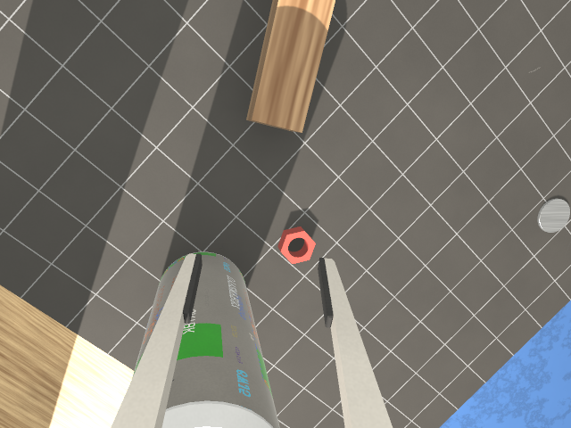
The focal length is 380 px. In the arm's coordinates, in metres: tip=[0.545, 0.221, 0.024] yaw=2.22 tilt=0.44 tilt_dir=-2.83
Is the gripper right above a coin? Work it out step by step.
Coin: at (553, 215)
Going straight down, the gripper lands at: (234, 192)
Gap right in the picture ≈ 0.224 m
Gap up in the picture ≈ -0.013 m
Picture right, in the arm's axes = (cos(yaw), sin(yaw)) = (cos(2.22), sin(2.22)) = (-0.605, 0.797)
Picture up, in the arm's axes = (-sin(yaw), cos(yaw)) = (-0.797, -0.605)
Move = gap right × picture right + gap up × picture up = 0.224 × (-0.605, 0.797) + (-0.013) × (-0.797, -0.605) = (-0.125, 0.186) m
New position = tip + move = (0.545, 0.221) + (-0.125, 0.186) = (0.420, 0.407) m
Distance to move = √((-0.125)² + 0.186²) = 0.224 m
Lined up (within 0.02 m)? 0.224 ≥ 0.02, so no
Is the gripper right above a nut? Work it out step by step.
Nut: at (300, 253)
Going straight down, the gripper lands at: (234, 192)
Gap right in the picture ≈ 0.041 m
Gap up in the picture ≈ -0.036 m
Picture right, in the arm's axes = (cos(yaw), sin(yaw)) = (cos(2.22), sin(2.22)) = (-0.605, 0.797)
Picture up, in the arm's axes = (-sin(yaw), cos(yaw)) = (-0.797, -0.605)
Move = gap right × picture right + gap up × picture up = 0.041 × (-0.605, 0.797) + (-0.036) × (-0.797, -0.605) = (0.004, 0.054) m
New position = tip + move = (0.545, 0.221) + (0.004, 0.054) = (0.549, 0.275) m
Distance to move = √(0.004² + 0.054²) = 0.054 m
Lined up (within 0.02 m)? 0.054 ≥ 0.02, so no
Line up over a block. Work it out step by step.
Block: at (289, 62)
Going straight down, the gripper lands at: (234, 192)
Gap right in the picture ≈ 0.024 m
Gap up in the picture ≈ 0.071 m
Picture right, in the arm's axes = (cos(yaw), sin(yaw)) = (cos(2.22), sin(2.22)) = (-0.605, 0.797)
Picture up, in the arm's axes = (-sin(yaw), cos(yaw)) = (-0.797, -0.605)
Move = gap right × picture right + gap up × picture up = 0.024 × (-0.605, 0.797) + 0.071 × (-0.797, -0.605) = (-0.071, -0.024) m
New position = tip + move = (0.545, 0.221) + (-0.071, -0.024) = (0.474, 0.197) m
Distance to move = √((-0.071)² + (-0.024)²) = 0.075 m
Lined up already (within 0.02 m)? 0.075 ≥ 0.02, so no
